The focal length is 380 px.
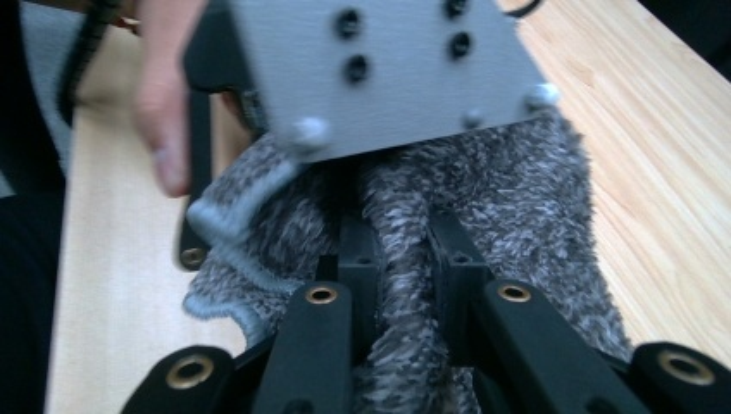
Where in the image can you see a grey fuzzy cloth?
(518,199)

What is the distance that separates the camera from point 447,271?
7.5 centimetres

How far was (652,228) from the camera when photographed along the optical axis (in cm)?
26.8

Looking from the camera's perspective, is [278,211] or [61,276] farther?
[61,276]

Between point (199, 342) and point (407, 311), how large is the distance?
13.9 centimetres

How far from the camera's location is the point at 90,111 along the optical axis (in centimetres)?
23.5

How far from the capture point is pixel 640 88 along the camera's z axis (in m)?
0.36

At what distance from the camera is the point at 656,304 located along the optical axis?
234mm

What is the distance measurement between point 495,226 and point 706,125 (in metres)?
0.38

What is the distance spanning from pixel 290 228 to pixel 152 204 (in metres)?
0.15

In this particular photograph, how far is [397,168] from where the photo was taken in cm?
9.6

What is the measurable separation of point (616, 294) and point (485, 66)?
0.22 meters

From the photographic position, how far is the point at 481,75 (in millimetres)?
78

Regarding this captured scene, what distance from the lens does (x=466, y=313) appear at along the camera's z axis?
7.6cm

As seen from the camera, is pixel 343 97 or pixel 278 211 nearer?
pixel 343 97

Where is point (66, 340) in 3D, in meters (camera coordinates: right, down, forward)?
(-0.135, 0.060, 0.168)

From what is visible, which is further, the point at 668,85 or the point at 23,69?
the point at 668,85

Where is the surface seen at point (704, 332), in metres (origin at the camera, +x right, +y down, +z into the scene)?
(0.209, 0.077, 0.229)
